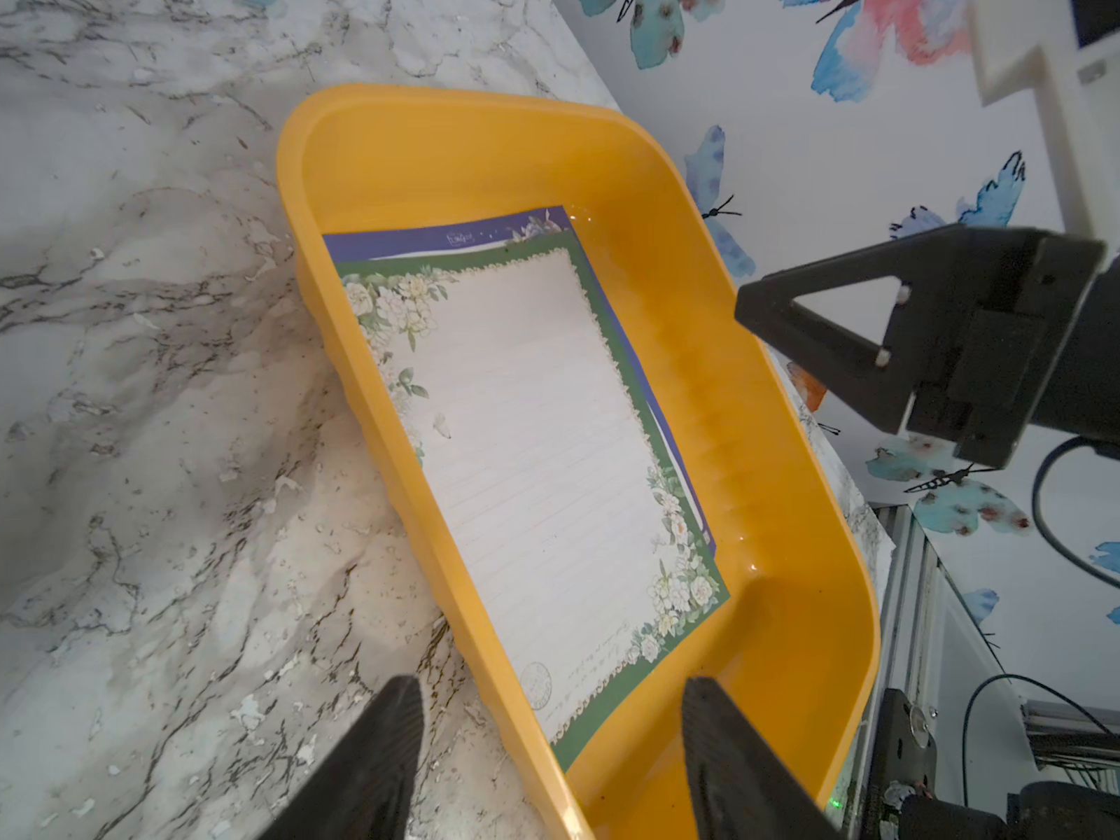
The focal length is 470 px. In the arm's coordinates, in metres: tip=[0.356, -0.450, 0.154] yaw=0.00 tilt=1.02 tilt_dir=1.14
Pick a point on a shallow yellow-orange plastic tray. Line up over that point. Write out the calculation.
Shallow yellow-orange plastic tray: at (390, 159)
Where the gripper would land: (375, 673)
Gap right in the image ≈ -0.037 m (measured in the arm's xy plane; from this camera angle, the point appears right of the landing spot)
Gap up in the image ≈ 0.195 m
Image right, in the arm's axes = (cos(yaw), sin(yaw)) = (cos(0.00), sin(0.00)) = (1.000, 0.000)
Image up, in the arm's axes = (-sin(yaw), cos(yaw)) = (0.000, 1.000)
Move = gap right × image right + gap up × image up = -0.037 × (1.000, 0.000) + 0.195 × (0.000, 1.000) = (-0.037, 0.195) m
Goal = tip + move = (0.356, -0.450) + (-0.037, 0.195) = (0.319, -0.255) m
Distance to move = √((-0.037)² + 0.195²) = 0.198 m
Lined up already (within 0.02 m)? 0.198 ≥ 0.02, so no
